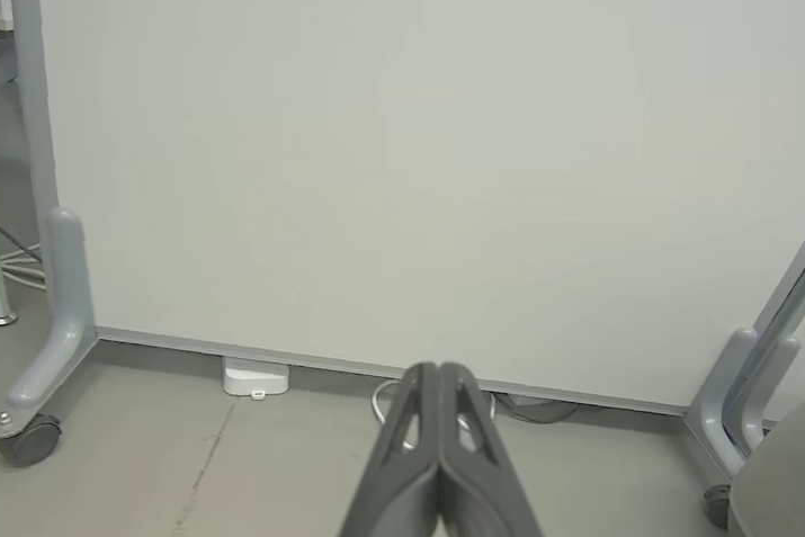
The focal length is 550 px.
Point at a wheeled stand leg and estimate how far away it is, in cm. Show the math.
Location: (26, 432)
Edges: (17, 464), (83, 241)
Size in the image = √((83 - 17)² + (464 - 241)²) = 233 px
True size ≈ 27.7 cm
Depth = focal length · true size / size in the image = 550 · 27.7 / 233 = 65.4 cm
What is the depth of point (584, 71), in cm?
61.4
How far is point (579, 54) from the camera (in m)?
0.60
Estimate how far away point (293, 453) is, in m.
0.74
